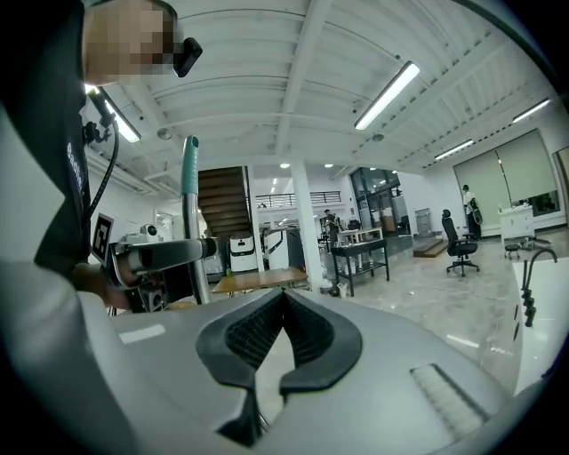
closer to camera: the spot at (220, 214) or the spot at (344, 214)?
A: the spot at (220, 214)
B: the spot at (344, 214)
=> A: the spot at (220, 214)
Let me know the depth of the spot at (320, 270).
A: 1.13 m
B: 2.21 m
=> B: 2.21 m
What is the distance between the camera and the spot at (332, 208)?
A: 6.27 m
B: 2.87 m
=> A: 6.27 m
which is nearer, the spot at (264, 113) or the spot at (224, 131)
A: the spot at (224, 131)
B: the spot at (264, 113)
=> B: the spot at (264, 113)
